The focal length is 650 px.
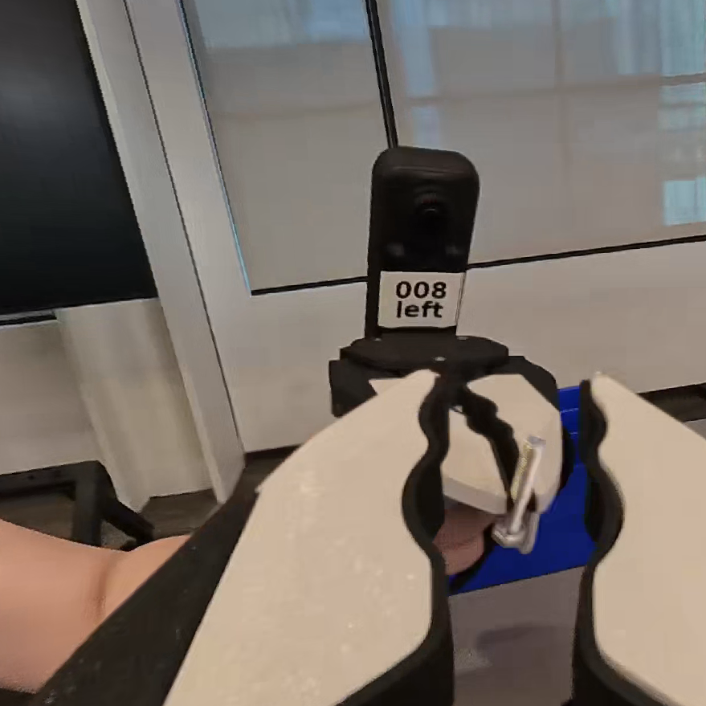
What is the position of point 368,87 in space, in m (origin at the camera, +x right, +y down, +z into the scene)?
(0.111, -1.082, 2.912)

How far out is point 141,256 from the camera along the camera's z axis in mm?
1716

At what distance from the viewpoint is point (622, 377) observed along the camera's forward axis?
2.980m

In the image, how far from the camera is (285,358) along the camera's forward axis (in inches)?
121.11

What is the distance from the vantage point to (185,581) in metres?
0.083

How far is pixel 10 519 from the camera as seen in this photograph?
2.852 m

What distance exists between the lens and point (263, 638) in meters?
0.073

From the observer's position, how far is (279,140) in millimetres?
2976

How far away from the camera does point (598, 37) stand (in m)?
2.799

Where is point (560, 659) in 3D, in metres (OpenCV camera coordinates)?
(0.145, 0.217, 0.416)

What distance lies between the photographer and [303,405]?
3119 millimetres
